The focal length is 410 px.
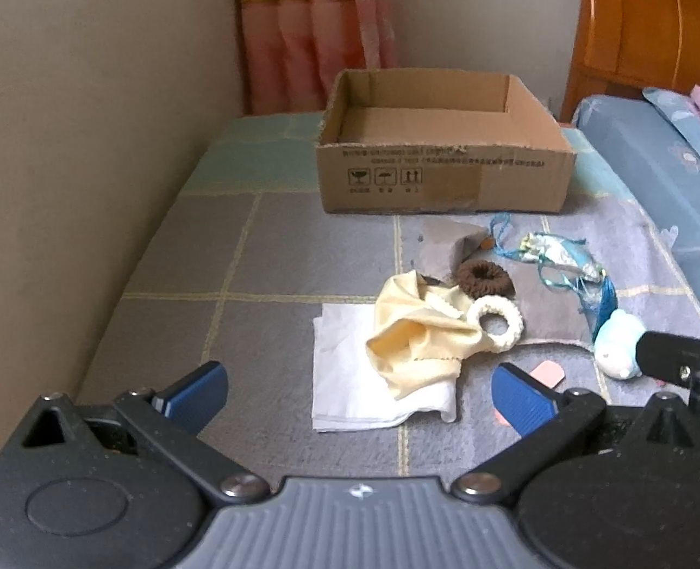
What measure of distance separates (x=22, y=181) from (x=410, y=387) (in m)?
0.312

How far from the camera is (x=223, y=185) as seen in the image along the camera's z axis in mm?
456

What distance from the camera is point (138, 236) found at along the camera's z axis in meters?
0.394

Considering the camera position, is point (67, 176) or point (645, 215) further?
point (645, 215)

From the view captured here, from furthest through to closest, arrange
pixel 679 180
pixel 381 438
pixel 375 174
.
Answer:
pixel 679 180
pixel 375 174
pixel 381 438

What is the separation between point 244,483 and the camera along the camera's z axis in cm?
6.2

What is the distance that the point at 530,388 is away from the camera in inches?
4.33

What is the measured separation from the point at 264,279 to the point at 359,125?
0.281 metres

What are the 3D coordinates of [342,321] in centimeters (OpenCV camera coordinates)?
(-0.6, 2.8, 30.3)

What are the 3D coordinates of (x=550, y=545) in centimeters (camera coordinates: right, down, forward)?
(2.8, 3.7, 4.3)

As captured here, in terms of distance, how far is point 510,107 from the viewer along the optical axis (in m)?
0.525

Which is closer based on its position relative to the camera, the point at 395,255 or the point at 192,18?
the point at 395,255

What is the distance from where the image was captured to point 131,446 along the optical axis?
0.086 metres

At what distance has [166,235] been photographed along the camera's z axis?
399mm

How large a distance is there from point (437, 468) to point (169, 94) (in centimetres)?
50.8

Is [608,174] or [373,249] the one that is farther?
[608,174]

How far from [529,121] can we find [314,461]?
46.4cm

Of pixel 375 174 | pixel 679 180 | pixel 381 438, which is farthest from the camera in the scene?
pixel 679 180

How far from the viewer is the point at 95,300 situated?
31.7 cm

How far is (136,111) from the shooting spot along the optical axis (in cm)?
37.2

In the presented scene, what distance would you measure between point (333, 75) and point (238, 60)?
0.206 metres

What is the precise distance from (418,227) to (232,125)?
363 mm

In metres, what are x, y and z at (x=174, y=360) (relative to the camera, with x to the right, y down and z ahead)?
(-0.138, 0.060, 0.294)
